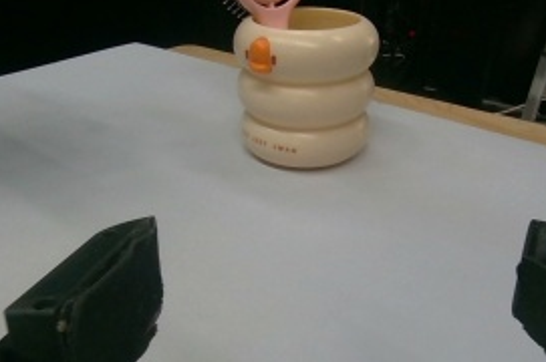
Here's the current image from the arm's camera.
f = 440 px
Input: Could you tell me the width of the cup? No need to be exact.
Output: About 10 cm across.
